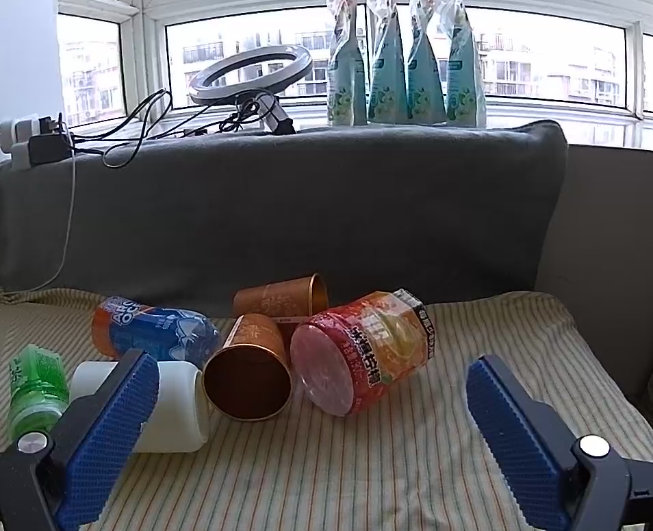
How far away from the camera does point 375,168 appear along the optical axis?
465mm

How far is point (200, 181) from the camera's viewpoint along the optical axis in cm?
47.8

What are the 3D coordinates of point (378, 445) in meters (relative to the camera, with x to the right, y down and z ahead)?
(0.039, 0.135, 0.295)

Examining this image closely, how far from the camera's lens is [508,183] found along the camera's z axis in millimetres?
455

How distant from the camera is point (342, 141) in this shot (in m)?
0.46

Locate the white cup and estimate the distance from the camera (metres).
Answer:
(170, 405), 0.266 metres

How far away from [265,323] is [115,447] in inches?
11.35

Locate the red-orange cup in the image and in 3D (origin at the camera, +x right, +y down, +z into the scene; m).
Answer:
(362,351), at (0.026, 0.061, 0.294)

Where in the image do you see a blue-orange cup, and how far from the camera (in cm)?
(153, 330), 35.2 cm

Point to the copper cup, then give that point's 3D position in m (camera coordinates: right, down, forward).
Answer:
[249, 375], at (-0.063, 0.090, 0.336)

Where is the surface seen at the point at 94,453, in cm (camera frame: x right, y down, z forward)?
(-4.7, 4.0, 7.2)

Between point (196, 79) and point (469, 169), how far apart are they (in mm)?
584

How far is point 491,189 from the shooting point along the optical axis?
1.511 ft

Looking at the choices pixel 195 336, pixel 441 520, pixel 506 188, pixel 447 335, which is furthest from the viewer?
pixel 506 188

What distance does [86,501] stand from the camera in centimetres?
6.5

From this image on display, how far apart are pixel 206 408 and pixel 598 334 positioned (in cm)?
55.4

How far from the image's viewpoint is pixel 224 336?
17.40 inches

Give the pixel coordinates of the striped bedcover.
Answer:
(341,529)

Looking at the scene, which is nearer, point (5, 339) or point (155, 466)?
point (155, 466)

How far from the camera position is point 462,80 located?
573 mm

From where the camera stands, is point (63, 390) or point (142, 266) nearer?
point (63, 390)

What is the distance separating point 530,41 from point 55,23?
1291mm
